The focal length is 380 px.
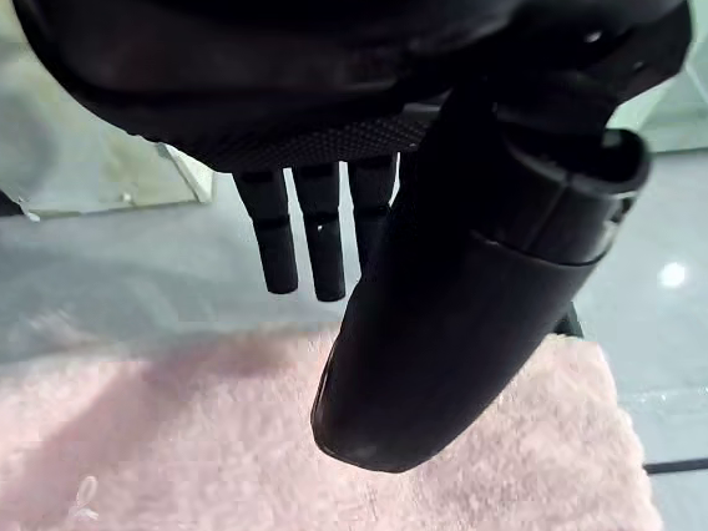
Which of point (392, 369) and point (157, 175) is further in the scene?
point (157, 175)

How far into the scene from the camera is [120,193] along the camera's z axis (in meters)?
0.297

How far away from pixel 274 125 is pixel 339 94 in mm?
14

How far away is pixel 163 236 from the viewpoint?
0.317 m

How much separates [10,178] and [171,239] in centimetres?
11.4

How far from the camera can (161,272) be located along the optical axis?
0.301 metres

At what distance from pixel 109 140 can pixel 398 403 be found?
10.63 inches

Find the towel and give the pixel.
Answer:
[190,463]

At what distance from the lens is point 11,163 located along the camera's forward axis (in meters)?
0.265

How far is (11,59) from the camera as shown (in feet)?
0.662

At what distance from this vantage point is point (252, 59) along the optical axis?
5.0cm

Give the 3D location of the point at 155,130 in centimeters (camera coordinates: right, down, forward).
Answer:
(-3.4, -2.3, 6.6)

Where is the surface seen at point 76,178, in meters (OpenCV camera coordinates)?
(-0.204, -0.064, 0.281)

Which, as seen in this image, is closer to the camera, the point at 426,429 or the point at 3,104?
the point at 426,429

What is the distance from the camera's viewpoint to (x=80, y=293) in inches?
11.58

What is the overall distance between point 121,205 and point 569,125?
1.108ft

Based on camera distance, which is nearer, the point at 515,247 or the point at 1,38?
the point at 515,247

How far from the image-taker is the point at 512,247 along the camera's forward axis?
0.049 m
